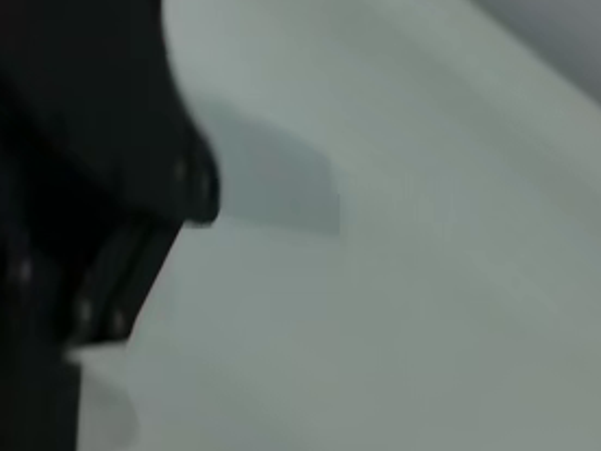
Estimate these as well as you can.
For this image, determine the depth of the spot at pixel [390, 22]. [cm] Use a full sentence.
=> The spot at pixel [390, 22] has a depth from the camera of 58.9 cm.
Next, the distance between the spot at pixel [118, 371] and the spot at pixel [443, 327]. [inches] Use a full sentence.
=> Between the spot at pixel [118, 371] and the spot at pixel [443, 327], the distance is 6.1 in.
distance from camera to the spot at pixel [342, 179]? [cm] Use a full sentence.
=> In this image, the depth of the spot at pixel [342, 179] is roughly 46.8 cm.
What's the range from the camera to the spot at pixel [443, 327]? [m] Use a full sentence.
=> The spot at pixel [443, 327] is at a depth of 0.455 m.
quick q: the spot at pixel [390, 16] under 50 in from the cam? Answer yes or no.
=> Yes
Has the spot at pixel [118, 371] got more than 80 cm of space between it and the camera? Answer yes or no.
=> No
